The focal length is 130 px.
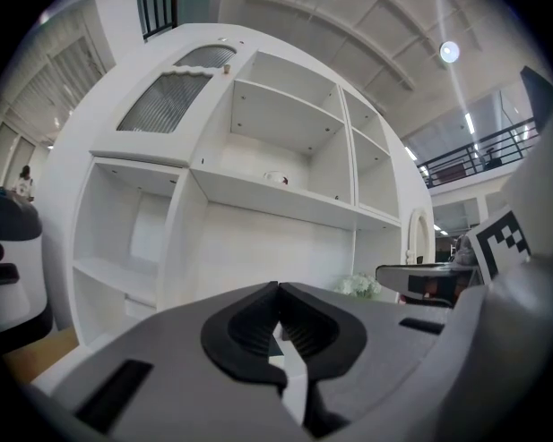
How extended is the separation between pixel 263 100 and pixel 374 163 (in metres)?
0.565

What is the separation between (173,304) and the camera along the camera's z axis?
0.729ft

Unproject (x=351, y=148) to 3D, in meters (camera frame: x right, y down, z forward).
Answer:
(0.245, -0.238, 0.372)

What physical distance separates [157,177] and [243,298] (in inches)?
12.71

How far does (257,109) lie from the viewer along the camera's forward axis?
15.13 inches

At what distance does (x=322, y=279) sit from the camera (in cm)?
55.7

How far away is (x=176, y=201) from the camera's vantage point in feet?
0.694

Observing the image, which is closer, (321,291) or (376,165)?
(321,291)

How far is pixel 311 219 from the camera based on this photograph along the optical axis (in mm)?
520

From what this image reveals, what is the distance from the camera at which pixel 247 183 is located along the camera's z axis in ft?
0.887

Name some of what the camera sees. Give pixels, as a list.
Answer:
- cup (277,178)

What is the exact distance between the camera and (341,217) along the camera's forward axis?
430mm

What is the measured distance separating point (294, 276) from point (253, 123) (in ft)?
2.062

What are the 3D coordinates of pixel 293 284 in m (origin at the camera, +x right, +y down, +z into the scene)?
(0.013, 0.050, 0.100)

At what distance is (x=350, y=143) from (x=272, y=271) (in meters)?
0.534

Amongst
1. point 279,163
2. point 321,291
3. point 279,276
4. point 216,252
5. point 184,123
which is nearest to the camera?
point 321,291

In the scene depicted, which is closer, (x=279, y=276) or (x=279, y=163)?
(x=279, y=276)

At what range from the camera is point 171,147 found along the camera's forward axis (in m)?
0.201
